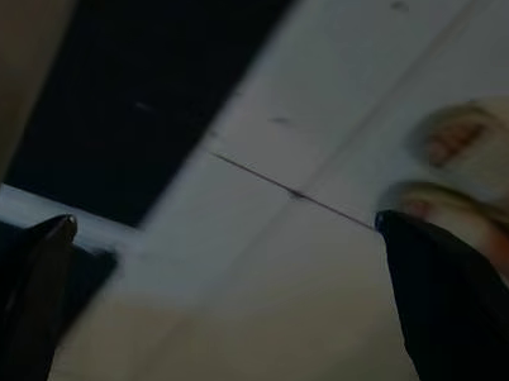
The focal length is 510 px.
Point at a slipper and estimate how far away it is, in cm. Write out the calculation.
Location: (496, 148)
Edge pixels: (448, 181), (499, 120)
Size in pixels = √((499 - 448)² + (181 - 120)²) = 80 px
Real size ≈ 11.4 cm
Distance from the camera = focal length · real size / size in pixels = 510 · 11.4 / 80 = 72.7 cm
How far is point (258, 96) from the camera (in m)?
0.721
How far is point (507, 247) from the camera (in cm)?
80.6
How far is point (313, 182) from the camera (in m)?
0.805
